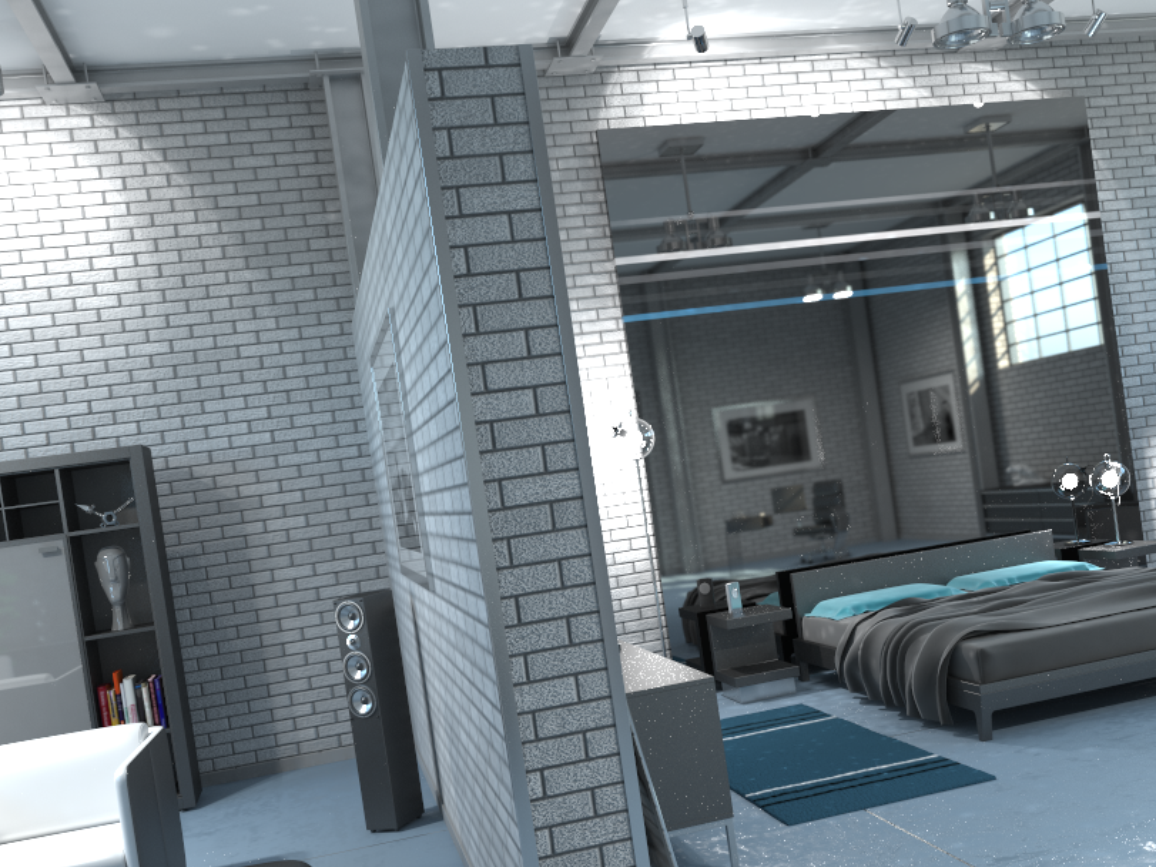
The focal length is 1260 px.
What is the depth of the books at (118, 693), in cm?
661.3
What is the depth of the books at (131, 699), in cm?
662.4
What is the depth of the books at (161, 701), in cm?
666.4
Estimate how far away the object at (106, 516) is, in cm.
664.7
